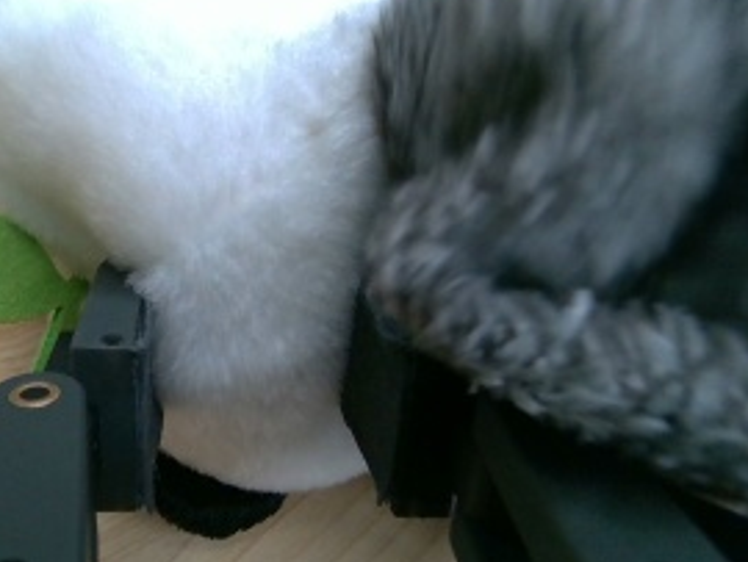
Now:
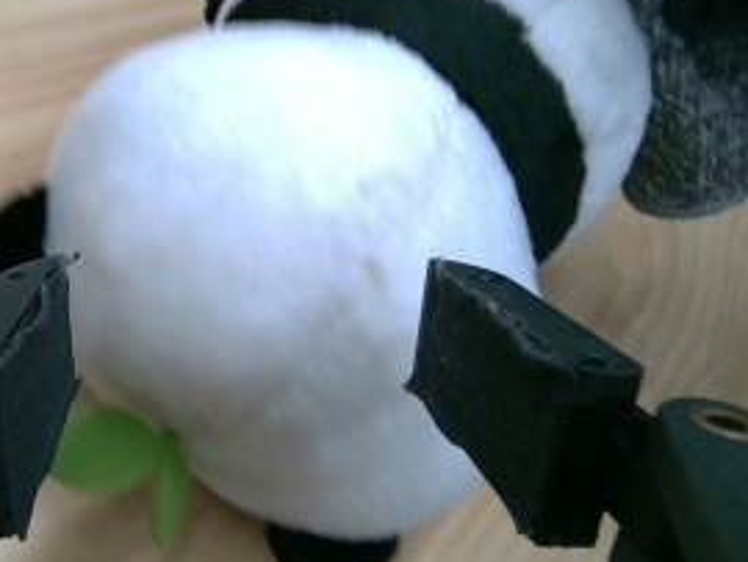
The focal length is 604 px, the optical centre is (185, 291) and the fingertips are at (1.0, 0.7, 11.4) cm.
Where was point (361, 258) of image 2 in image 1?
[310, 102]
